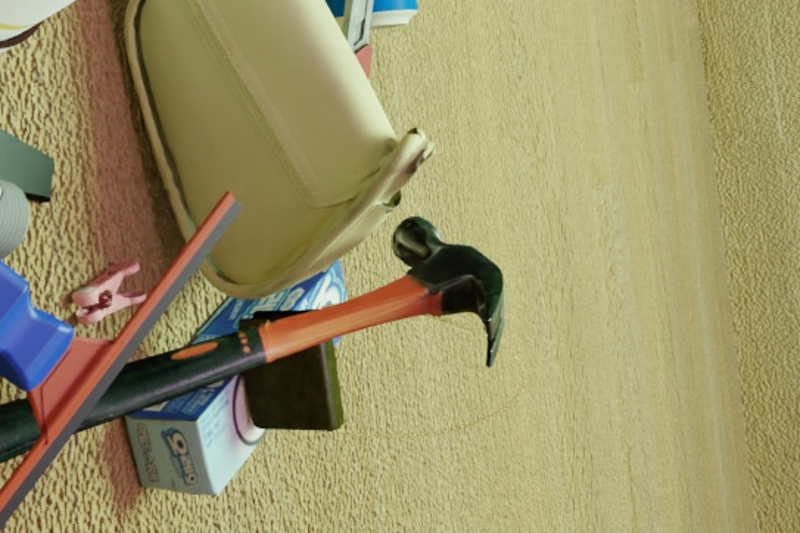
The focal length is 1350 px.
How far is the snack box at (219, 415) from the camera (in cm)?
91.1
